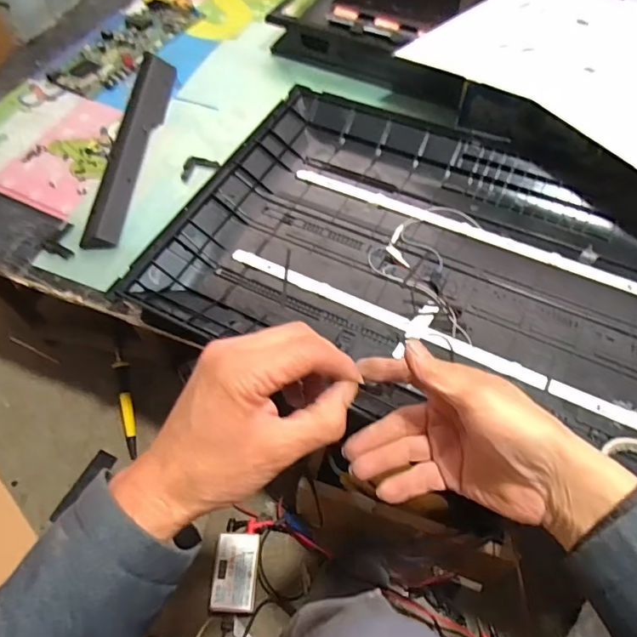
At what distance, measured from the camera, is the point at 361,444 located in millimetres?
350

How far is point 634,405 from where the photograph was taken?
1.590 feet

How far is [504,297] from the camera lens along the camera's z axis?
1.821 ft

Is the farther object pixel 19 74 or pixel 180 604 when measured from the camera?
pixel 19 74

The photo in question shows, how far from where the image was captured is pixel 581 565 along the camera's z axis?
0.287 m

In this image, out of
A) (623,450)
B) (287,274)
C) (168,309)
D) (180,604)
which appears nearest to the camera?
(623,450)

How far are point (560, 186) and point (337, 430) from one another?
490 mm

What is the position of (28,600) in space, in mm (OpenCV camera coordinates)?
(-143, 139, 243)

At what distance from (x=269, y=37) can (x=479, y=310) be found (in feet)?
2.046

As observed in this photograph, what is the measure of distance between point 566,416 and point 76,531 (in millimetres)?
435

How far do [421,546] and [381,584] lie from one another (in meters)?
0.091

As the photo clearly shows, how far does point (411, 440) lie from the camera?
36.0cm

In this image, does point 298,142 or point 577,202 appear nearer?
point 577,202

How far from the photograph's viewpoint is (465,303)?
0.556 meters

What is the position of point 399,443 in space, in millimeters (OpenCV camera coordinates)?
(58, 90, 357)

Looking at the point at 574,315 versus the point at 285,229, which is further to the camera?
the point at 285,229

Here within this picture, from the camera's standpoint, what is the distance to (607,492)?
0.279 meters

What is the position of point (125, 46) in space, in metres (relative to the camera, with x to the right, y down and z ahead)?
(-0.322, -0.454, 0.813)

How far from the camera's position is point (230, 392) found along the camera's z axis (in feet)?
0.832

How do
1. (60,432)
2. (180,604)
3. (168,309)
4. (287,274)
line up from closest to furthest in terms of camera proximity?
(168,309) < (287,274) < (180,604) < (60,432)

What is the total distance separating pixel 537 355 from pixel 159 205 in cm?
49.5

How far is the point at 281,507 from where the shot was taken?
0.718 meters

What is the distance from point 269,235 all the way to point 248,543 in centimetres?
41.7
